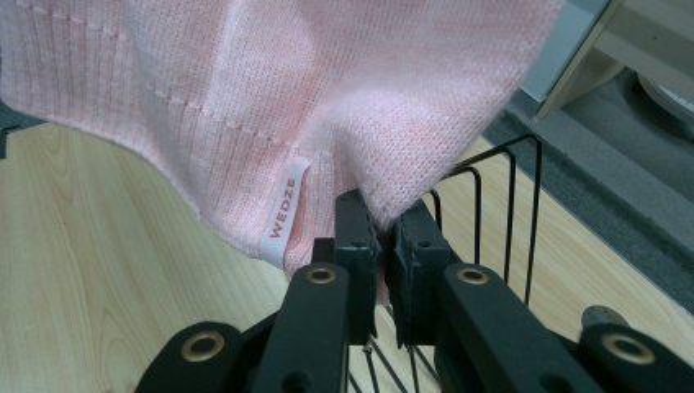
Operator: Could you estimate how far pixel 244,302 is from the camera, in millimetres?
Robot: approximately 332 mm
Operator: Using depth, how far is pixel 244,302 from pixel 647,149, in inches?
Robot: approximately 63.1 in
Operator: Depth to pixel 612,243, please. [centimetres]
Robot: approximately 108.4 cm
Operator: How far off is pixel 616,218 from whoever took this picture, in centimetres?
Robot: approximately 113.7 cm
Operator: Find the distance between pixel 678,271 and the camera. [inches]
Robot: approximately 41.1 in
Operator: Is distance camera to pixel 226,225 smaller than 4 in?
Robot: no
